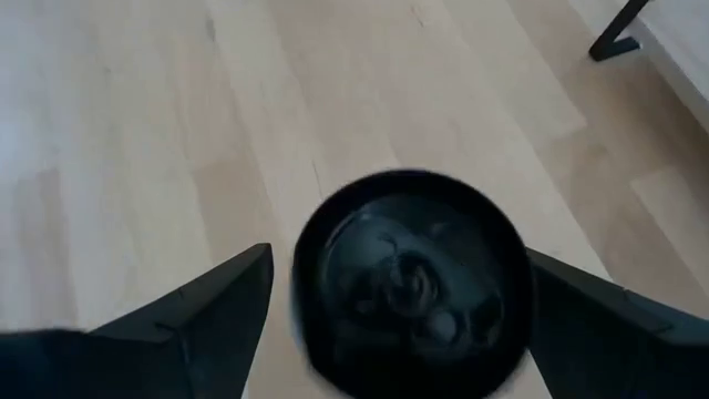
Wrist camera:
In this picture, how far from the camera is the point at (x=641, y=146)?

I'd estimate 25.2 cm.

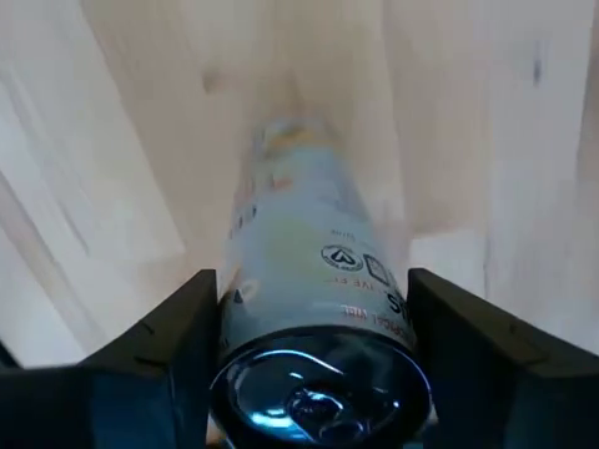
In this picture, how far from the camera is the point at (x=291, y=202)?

I'd estimate 11.1 cm.

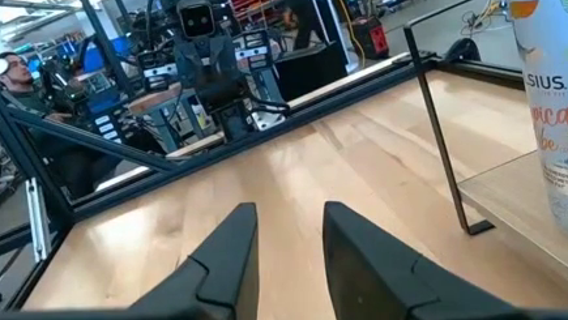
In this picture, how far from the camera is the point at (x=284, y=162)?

I'd estimate 63.5 cm.

